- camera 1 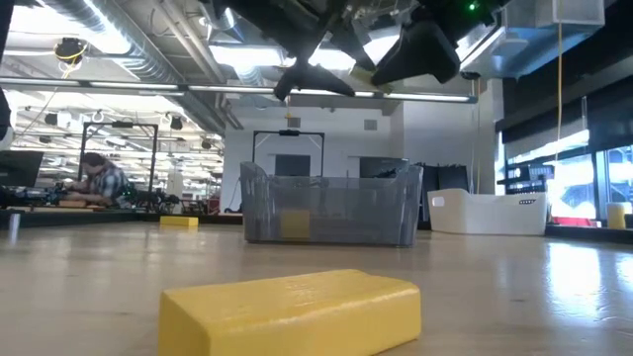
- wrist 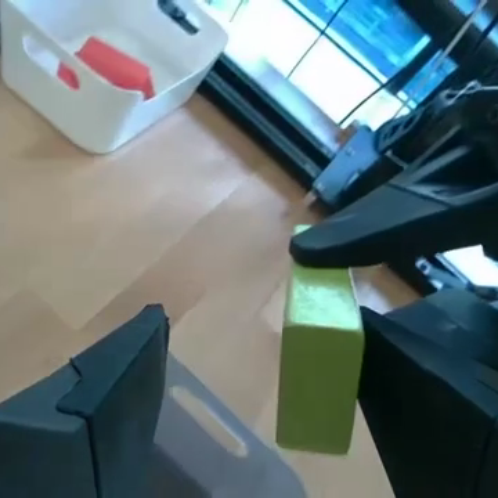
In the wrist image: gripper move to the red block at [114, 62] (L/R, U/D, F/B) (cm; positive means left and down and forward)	[+9.6, -7.9, +33.3]
